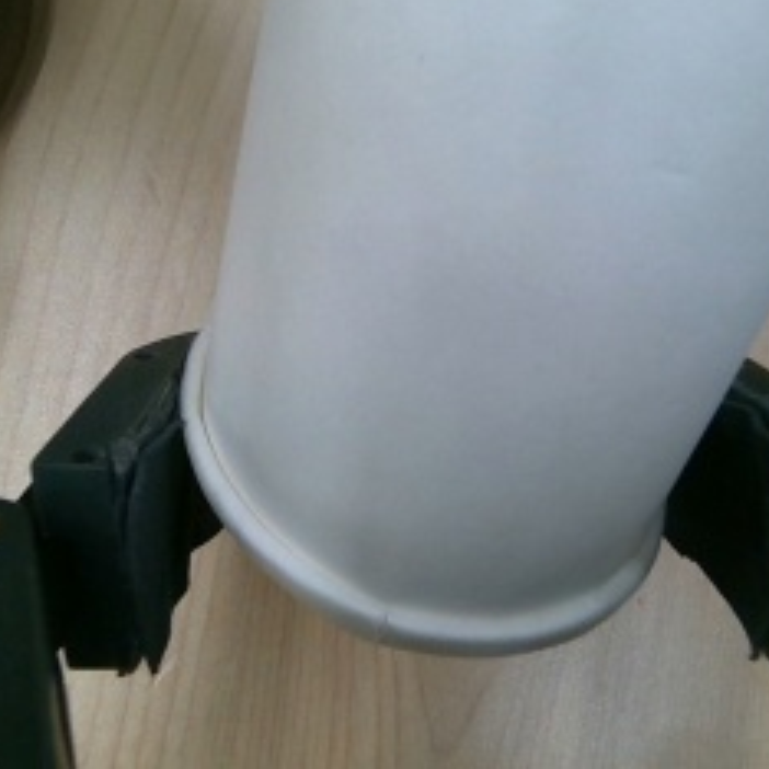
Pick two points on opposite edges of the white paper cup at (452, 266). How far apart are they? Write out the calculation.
Real size ≈ 4.4 cm
Edges: (230, 220), (755, 329)
Size in the image = √((755 - 230)² + (329 - 220)²) = 536 px
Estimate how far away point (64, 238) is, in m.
0.148
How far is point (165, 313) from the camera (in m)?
0.148
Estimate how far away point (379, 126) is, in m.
0.046
